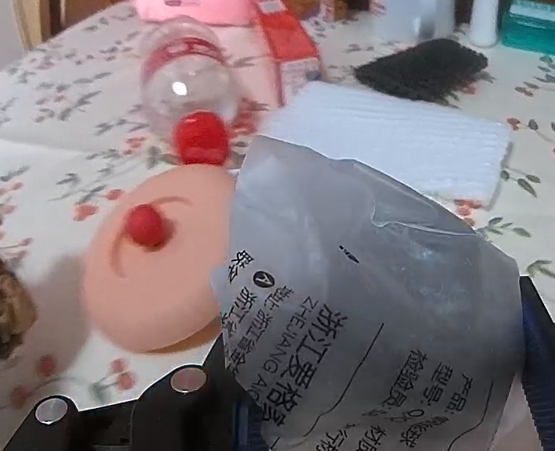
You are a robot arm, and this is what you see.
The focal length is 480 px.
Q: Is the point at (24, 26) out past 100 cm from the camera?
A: Yes.
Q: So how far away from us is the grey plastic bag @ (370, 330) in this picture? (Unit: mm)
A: It's 77 mm away.
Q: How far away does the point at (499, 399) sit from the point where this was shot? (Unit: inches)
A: About 3.5 in.
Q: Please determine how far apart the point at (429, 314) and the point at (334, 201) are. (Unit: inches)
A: About 1.0 in apart.
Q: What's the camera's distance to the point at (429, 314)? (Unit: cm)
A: Looks like 8.1 cm.
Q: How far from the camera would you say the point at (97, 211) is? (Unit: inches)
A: Roughly 10.8 in.
